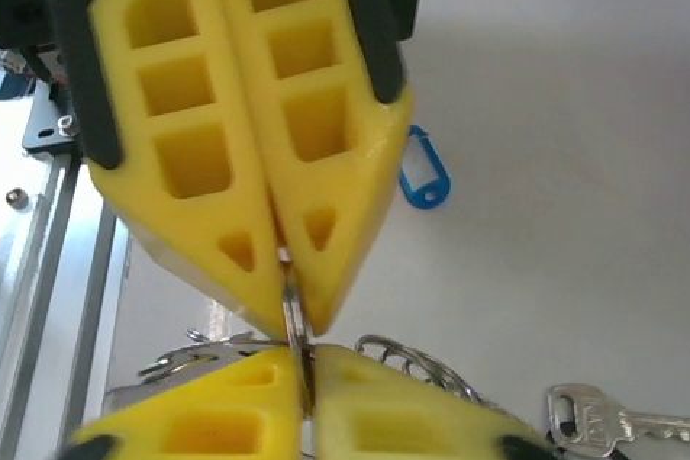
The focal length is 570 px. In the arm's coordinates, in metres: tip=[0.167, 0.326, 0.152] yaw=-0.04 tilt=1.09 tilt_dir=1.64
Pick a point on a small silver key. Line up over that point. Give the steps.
Small silver key: pixel (603, 424)
Going straight down, the gripper lands at: (308, 375)
Gap right in the picture ≈ 0.078 m
Gap up in the picture ≈ 0.016 m, ignoring height (the point only appears below the landing spot because of the viewpoint)
Picture right, in the arm's axes = (cos(yaw), sin(yaw)) = (cos(-0.04), sin(-0.04)) = (0.999, -0.040)
Picture up, in the arm's axes = (-sin(yaw), cos(yaw)) = (0.040, 0.999)
Move = gap right × picture right + gap up × picture up = 0.078 × (0.999, -0.040) + 0.016 × (0.040, 0.999) = (0.079, 0.013) m
Target = tip + move = (0.167, 0.326) + (0.079, 0.013) = (0.246, 0.339) m
Length of the move = √(0.079² + 0.013²) = 0.080 m
Lined up before the move (within 0.02 m)? 0.080 ≥ 0.02, so no
